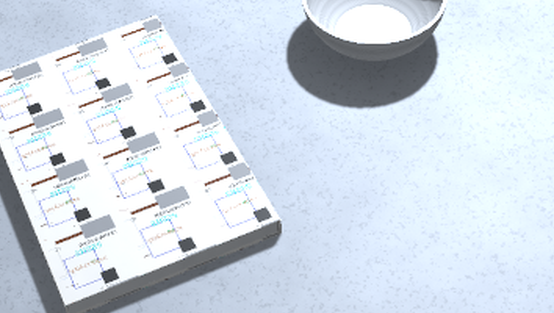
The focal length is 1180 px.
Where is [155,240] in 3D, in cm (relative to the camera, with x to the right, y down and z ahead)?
(-8.5, 5.9, 82.6)

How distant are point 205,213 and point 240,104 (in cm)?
12.1

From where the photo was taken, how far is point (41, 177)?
2.840ft

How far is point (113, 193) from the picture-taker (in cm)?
85.4

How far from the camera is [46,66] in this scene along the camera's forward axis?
36.98 inches

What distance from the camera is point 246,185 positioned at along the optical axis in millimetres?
854

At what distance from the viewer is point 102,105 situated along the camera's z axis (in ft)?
2.983

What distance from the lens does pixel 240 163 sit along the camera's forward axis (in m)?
0.867

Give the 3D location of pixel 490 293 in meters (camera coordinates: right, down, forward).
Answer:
(0.139, 0.090, 0.811)

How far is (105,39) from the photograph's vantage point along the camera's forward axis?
95.6 centimetres

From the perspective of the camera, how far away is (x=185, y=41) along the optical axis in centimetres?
97.4

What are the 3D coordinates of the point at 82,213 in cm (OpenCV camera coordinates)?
(-14.0, 4.2, 84.3)

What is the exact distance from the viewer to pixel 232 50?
964mm
